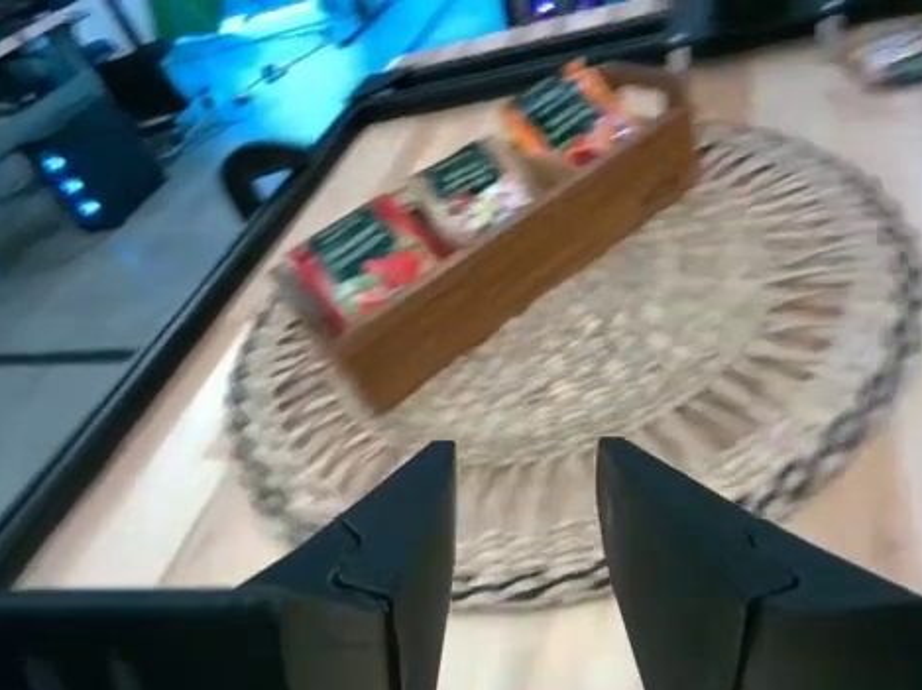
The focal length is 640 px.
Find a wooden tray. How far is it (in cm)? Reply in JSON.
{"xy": [396, 346], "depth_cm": 31.1}
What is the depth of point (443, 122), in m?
0.584
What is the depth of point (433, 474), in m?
0.090
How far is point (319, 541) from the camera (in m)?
0.070
